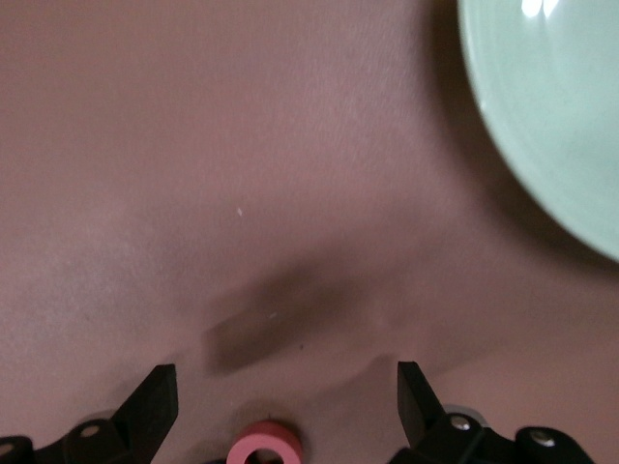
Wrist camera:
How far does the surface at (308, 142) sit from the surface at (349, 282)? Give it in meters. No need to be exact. 0.06 m
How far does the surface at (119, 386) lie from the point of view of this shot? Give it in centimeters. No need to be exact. That's 17 cm.
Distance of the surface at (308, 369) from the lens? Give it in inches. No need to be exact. About 6 in from the camera.
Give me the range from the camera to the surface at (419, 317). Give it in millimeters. Around 157 mm.
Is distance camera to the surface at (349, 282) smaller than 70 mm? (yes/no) No.
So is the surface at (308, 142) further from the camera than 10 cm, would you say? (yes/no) Yes.
